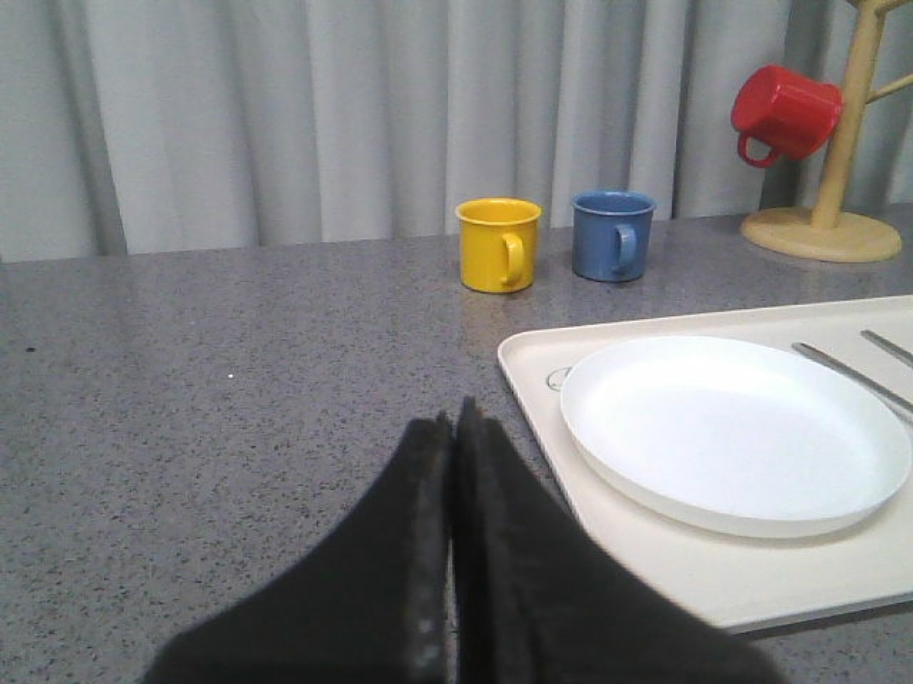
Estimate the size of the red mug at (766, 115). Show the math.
Physical size ≈ 9.7 cm
Edges: (733, 104), (828, 137)
Size in the image = √((828 − 733)² + (137 − 104)²) = 101 px
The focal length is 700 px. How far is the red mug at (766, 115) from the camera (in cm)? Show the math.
Depth = focal length × physical size / size in the image = 700 × 9.7 / 101 = 67.2 cm
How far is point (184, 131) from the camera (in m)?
0.70
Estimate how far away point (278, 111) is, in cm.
72.9
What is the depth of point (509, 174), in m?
0.79
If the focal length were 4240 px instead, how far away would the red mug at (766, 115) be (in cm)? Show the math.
Depth = focal length × physical size / size in the image = 4240 × 9.7 / 101 = 407.2 cm
